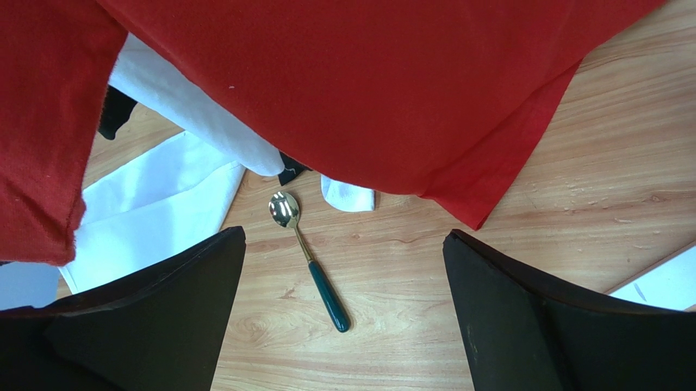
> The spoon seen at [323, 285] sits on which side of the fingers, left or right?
left
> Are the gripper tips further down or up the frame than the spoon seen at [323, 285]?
up
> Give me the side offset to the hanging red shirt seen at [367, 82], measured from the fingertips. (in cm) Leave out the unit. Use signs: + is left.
-1.2
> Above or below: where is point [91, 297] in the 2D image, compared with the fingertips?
below
